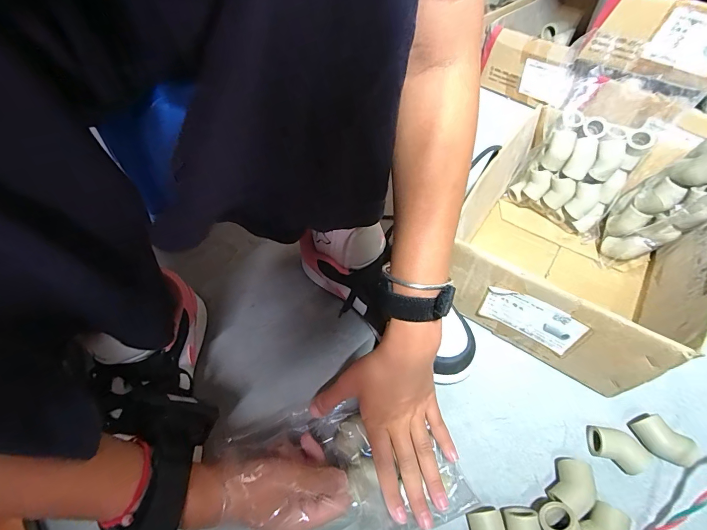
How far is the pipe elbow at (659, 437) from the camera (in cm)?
34.8
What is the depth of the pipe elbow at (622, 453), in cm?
34.6
